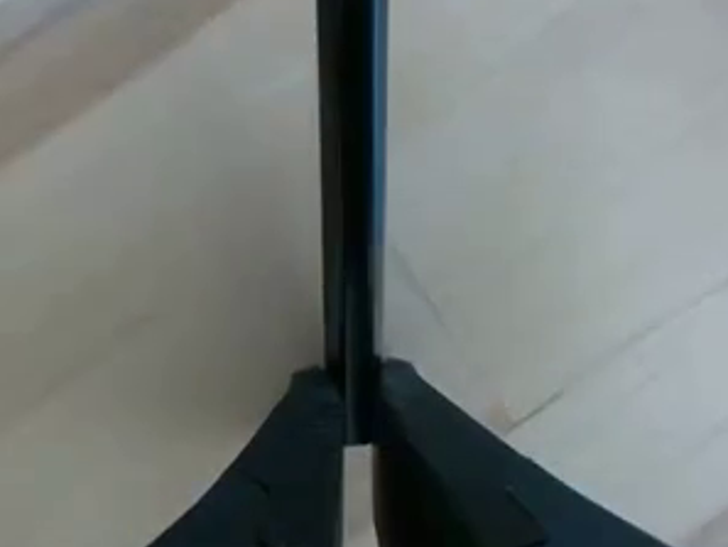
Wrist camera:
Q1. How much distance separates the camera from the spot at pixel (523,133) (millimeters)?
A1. 120 mm

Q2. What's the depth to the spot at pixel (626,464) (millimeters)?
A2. 133 mm

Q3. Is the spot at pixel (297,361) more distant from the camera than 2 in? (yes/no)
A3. Yes

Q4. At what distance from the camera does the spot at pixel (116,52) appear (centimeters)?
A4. 10.4 cm

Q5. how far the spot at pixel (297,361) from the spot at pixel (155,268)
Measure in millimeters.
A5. 25 mm

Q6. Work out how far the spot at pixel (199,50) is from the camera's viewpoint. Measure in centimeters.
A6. 10.7 cm

